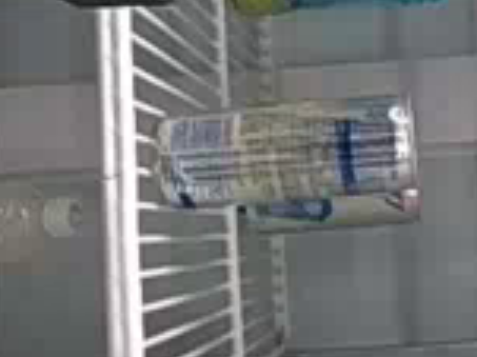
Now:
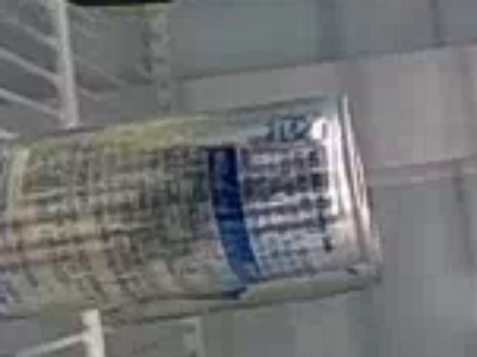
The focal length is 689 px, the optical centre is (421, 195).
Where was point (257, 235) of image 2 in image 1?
[358, 168]
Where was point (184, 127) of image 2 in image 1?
[322, 107]
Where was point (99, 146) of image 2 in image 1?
[276, 114]
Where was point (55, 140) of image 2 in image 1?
[251, 109]
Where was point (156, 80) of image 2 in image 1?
[261, 66]
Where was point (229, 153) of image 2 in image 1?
[346, 122]
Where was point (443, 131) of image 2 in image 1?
[472, 118]
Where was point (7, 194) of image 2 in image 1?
[232, 137]
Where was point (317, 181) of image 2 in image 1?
[391, 140]
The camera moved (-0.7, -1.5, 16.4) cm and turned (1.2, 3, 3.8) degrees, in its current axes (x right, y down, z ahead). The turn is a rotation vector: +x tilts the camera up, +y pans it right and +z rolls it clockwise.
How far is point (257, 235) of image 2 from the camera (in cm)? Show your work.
Match in image 1: (358, 168)
Lens distortion: small
Corrected for the turn = (358, 168) rotated by (-1.2, -3, -3.8) degrees = (320, 188)
Disparity in x = 320 - 257 = 63 px
Pixels from centre = 320 - 421 = -101 px
Depth = (focal length × move right - pixels from centre × move ahead) / disparity = (689 × (-0.7) - (-101) × 16.4) / 63 = (-482.3 - (-1656.4)) / 63 = 1174.1 / 63 = 18.6 cm
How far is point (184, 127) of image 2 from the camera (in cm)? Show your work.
Match in image 1: (322, 107)
Lens distortion: small
Corrected for the turn = (322, 107) rotated by (-1.2, -3, -3.8) degrees = (280, 129)
Disparity in x = 280 - 184 = 96 px
Pixels from centre = 280 - 421 = -141 px
Depth = (focal length × move right - pixels from centre × move ahead) / disparity = (689 × (-0.7) - (-141) × 16.4) / 96 = (-482.3 - (-2312.4)) / 96 = 1830.1 / 96 = 19.1 cm
